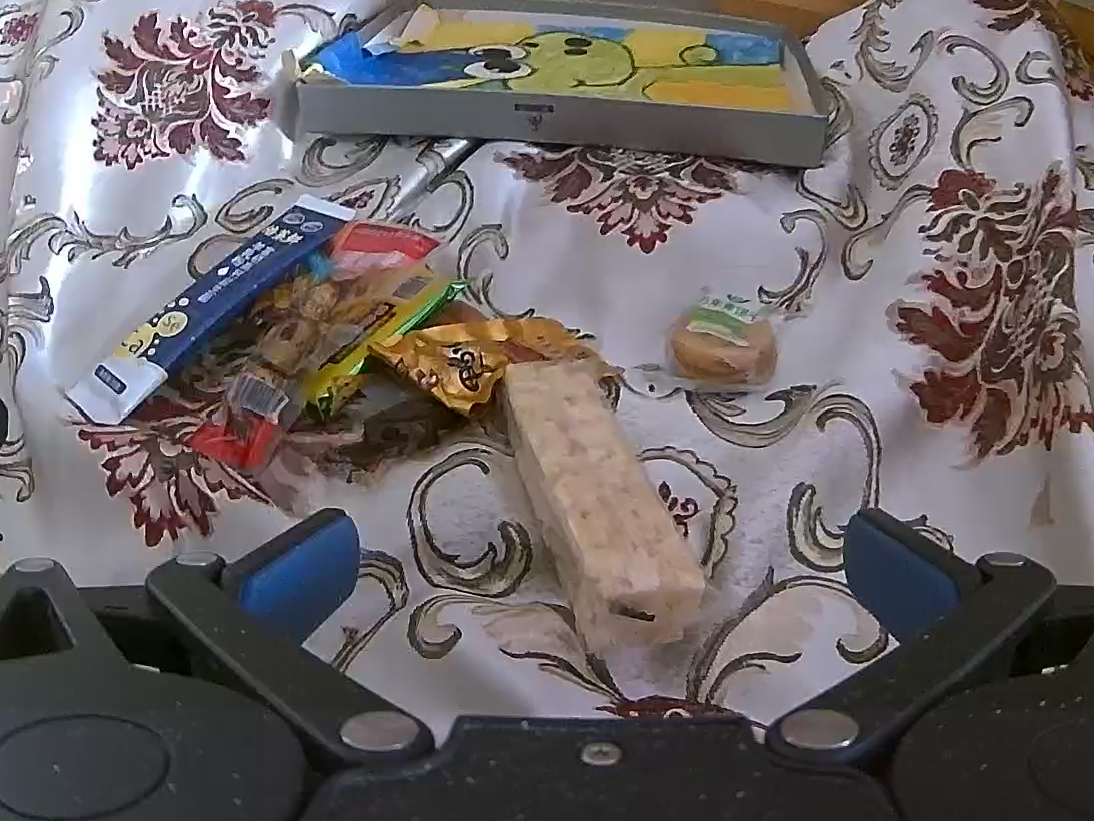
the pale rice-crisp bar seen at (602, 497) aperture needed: 3.9 centimetres.
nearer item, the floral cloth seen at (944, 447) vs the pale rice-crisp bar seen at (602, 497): The pale rice-crisp bar.
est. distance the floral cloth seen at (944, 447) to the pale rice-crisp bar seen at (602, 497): 15.0 centimetres.
